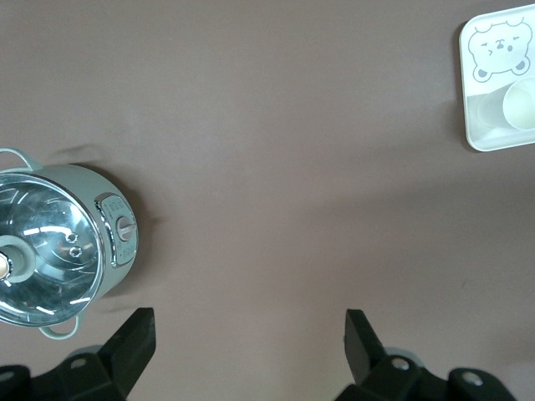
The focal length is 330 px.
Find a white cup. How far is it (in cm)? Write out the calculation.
Pixel: (507, 108)
Endpoints: (506, 85), (506, 128)
Span in pixels = 128 - 85 = 43 px
Physical span ≈ 6.4 cm
Depth = focal length × physical span / span in pixels = 330 × 6.4 / 43 = 49.1 cm
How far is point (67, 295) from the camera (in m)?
0.530
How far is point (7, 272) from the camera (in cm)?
42.8
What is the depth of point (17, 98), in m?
0.572
